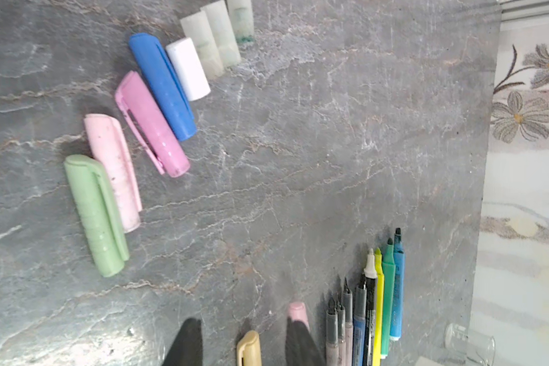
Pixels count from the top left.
1. How far away from the fingertips is the green cap at (97, 215)?
0.098 metres.
2. I'm the arm. In my wrist camera, how far is the short white cap at (189, 68) above or below where I'm pointing?
Up 0.037 metres.
3. Along the approach axis only, how far from the fingertips to the blue cap at (162, 83)?
0.114 metres.
4. how much to nudge the hand left or right for the pale pink cap at (114, 171)
Left 0.063 metres.
5. Estimate the sideways and vertical offset of the blue cap at (162, 83) from the gripper's line of sight.
Left 0.043 metres, up 0.033 metres.
6. With respect to the gripper, is the short white cap at (189, 68) located on the left or on the right?
Left.
